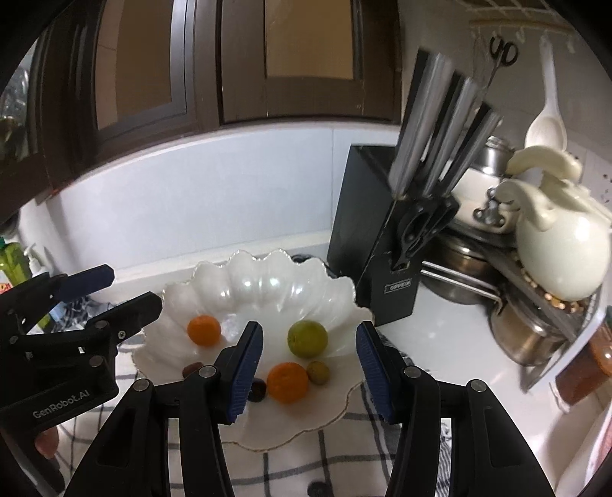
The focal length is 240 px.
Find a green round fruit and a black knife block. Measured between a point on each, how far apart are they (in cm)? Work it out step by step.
Green round fruit: at (306, 337), depth ≈ 25.8 cm
Black knife block: at (364, 249), depth ≈ 27.1 cm
Difference in the image plane ≈ 12.0 cm
Depth difference = 27.1 - 25.8 = 1.3 cm
Total distance = √(difference in the image plane² + depth difference²) = √(12.0² + 1.3²) = 12.1 cm
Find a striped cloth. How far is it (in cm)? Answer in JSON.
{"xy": [347, 458], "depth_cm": 17.7}
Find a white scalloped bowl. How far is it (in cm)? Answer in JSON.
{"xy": [272, 290], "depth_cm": 35.4}
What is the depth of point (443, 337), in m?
0.30
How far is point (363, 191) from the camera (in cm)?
24.5
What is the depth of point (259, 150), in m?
0.32
